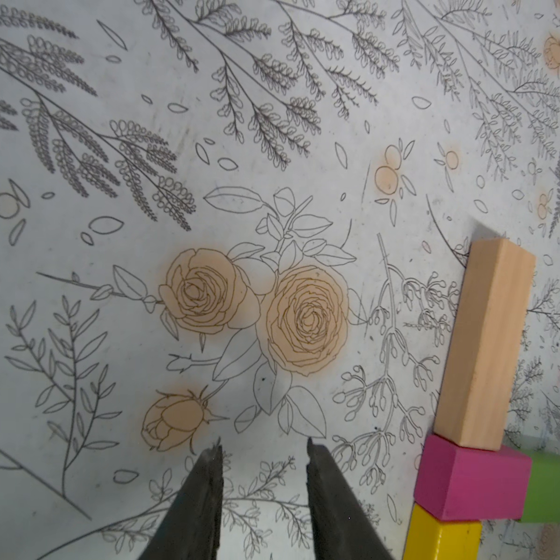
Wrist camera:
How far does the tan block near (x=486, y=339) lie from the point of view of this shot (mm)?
138
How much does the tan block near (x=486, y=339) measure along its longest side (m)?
0.086
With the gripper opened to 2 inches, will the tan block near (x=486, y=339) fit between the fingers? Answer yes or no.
yes
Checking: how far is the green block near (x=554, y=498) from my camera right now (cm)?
16.7
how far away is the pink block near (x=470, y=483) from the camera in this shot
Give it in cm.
13.6
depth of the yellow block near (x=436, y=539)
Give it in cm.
13.3
